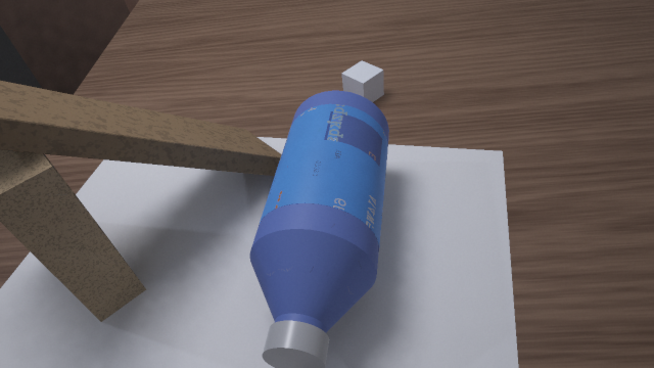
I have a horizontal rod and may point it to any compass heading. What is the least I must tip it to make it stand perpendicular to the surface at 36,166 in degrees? 90 deg
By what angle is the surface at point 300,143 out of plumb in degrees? 65 deg
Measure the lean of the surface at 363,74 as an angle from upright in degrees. 90 deg
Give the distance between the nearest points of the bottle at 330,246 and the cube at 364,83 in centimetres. 7.5 cm
